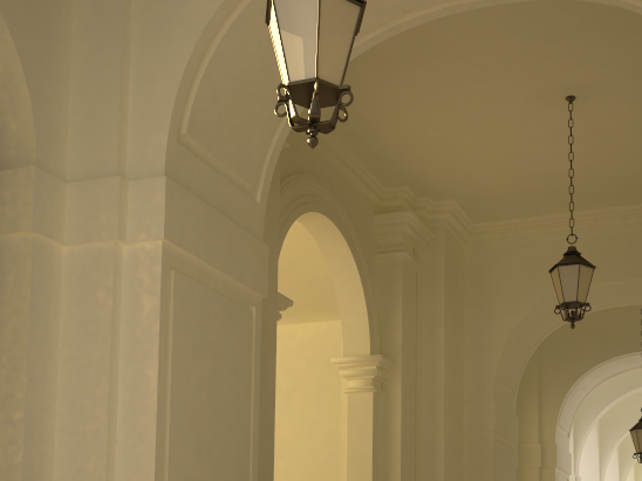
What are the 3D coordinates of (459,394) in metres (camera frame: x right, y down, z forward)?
(1.96, 2.14, 14.43)

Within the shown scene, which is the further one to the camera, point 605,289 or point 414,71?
point 605,289

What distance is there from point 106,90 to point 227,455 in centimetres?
260

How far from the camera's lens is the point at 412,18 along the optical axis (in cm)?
828

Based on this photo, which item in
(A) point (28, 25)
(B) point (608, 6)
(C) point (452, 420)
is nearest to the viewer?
(A) point (28, 25)

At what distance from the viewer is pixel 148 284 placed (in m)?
6.95

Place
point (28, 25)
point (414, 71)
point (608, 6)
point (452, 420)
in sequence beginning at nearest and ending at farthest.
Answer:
1. point (28, 25)
2. point (608, 6)
3. point (414, 71)
4. point (452, 420)

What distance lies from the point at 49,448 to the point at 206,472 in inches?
41.8

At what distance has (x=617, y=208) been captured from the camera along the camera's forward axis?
14.4 meters

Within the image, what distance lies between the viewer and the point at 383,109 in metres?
12.0

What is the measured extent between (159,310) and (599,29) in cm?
558

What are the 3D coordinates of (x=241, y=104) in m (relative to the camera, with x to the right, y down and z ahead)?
(-0.56, -0.95, 7.96)

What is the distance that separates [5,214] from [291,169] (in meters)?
5.04

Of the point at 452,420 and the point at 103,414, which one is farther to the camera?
the point at 452,420

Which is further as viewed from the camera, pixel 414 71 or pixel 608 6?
pixel 414 71

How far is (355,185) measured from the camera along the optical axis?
1345 centimetres

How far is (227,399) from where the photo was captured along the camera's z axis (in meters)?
7.50

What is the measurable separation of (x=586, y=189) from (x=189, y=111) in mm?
7763

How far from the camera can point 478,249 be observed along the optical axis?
15.3 metres

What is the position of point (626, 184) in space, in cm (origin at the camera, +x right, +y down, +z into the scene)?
(398, -74, 1367)

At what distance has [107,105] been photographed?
739 centimetres

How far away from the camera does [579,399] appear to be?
19.4 m

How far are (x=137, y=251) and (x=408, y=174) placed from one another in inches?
278
